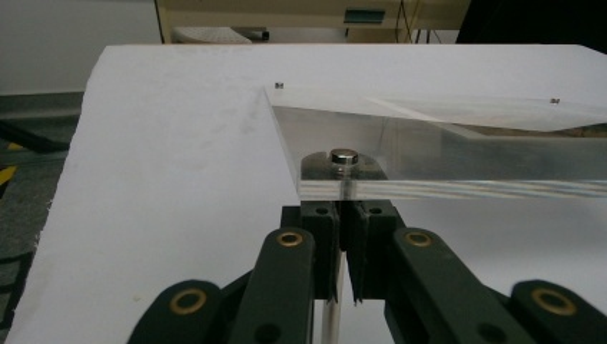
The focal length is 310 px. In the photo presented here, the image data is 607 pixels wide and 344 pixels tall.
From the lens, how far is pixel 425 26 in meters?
1.547

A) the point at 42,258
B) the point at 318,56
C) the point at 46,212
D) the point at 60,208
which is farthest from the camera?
the point at 46,212

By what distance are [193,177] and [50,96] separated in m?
1.371

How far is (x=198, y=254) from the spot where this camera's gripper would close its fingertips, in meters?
0.087

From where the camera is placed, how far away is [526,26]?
1188 millimetres

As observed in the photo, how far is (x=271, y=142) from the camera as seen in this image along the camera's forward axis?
24.0 cm

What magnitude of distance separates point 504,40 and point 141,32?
4.725ft

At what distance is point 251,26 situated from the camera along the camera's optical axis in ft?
4.326

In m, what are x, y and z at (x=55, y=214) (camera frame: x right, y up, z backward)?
(-0.136, -0.023, -0.169)

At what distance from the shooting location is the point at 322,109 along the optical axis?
0.950 ft

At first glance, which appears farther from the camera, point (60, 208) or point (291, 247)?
point (60, 208)

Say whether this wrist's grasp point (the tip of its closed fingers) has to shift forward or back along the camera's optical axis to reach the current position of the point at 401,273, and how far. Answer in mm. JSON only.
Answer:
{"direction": "back", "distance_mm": 49}

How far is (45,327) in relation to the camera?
0.127 metres

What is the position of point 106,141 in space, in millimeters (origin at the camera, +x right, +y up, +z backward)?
(-140, 22, -219)

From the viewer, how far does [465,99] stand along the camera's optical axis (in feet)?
1.121

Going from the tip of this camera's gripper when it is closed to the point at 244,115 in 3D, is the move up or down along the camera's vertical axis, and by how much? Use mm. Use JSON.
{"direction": "up", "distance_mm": 56}

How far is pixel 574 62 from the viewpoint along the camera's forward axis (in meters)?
0.496

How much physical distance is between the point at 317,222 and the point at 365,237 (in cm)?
1.3

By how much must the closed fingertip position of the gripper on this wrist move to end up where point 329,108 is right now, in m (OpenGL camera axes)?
(0.015, 0.067, -0.178)

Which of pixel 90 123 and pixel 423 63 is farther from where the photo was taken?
pixel 423 63

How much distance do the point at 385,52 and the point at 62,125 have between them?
1.184m

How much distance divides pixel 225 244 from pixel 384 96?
0.232 meters

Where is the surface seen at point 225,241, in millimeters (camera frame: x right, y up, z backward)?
(-42, -37, -168)

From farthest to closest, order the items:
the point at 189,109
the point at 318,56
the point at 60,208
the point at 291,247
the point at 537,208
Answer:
the point at 318,56
the point at 189,109
the point at 537,208
the point at 60,208
the point at 291,247

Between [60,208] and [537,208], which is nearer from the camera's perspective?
[60,208]

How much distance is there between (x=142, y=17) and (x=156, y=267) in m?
1.255

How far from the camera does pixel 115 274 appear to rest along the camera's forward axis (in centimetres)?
14.7
